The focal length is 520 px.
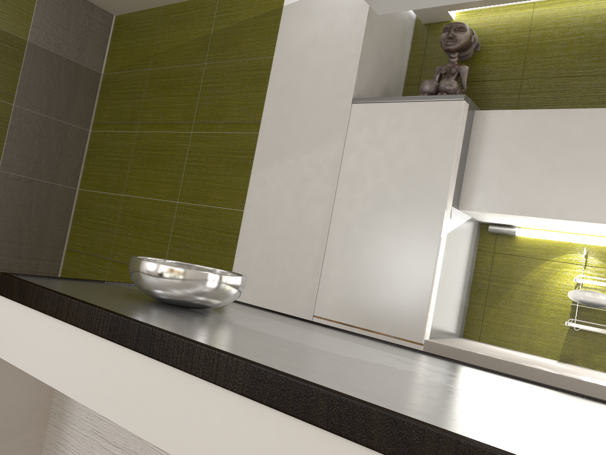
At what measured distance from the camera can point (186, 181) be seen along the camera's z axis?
3011 millimetres

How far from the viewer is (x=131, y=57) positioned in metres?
3.52

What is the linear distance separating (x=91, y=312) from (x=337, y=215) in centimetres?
145

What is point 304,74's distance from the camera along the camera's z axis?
2.63 meters

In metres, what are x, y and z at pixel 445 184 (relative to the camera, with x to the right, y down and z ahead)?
(0.57, -0.17, 2.12)

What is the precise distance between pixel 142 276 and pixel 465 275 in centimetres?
156

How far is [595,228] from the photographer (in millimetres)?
2024

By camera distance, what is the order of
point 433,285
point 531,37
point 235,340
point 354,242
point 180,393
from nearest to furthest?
point 180,393, point 235,340, point 433,285, point 354,242, point 531,37

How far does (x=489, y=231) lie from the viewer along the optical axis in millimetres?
2415

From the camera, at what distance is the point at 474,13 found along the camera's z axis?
8.72 feet

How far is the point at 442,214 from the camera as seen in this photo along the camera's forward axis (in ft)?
6.90

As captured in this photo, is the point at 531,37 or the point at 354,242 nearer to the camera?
the point at 354,242

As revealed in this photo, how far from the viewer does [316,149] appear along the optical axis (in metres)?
2.51

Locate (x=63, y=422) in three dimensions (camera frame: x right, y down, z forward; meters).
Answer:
(-0.65, 0.53, 1.43)

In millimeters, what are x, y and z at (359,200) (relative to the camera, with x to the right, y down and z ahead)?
(252, -120, 2335)

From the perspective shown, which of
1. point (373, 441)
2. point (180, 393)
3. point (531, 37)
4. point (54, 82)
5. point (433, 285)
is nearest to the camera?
point (373, 441)

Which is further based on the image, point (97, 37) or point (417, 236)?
point (97, 37)

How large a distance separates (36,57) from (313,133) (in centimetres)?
200

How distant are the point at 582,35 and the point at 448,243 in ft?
3.76

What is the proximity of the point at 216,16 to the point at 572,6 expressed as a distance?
188cm

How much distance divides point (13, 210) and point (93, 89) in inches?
38.8

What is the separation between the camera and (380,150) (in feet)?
7.59

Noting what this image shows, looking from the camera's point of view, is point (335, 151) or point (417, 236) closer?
point (417, 236)
